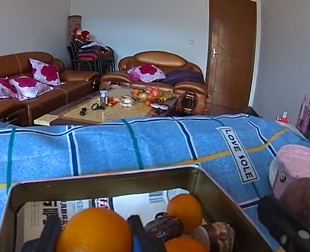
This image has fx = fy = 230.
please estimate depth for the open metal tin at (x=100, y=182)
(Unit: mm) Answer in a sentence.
The open metal tin at (x=100, y=182) lies at roughly 213 mm from the camera.

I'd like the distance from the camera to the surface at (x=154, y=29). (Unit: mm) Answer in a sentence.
In camera coordinates, the surface at (x=154, y=29) has a depth of 3859 mm.

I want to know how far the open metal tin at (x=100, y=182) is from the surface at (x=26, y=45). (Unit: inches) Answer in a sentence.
The vector from the open metal tin at (x=100, y=182) to the surface at (x=26, y=45) has a length of 133.7 in.

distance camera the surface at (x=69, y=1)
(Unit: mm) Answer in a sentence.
The camera sees the surface at (x=69, y=1) at a depth of 3755 mm.

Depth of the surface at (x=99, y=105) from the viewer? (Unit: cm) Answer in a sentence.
The depth of the surface at (x=99, y=105) is 166.3 cm.

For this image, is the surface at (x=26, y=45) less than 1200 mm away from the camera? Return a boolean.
false

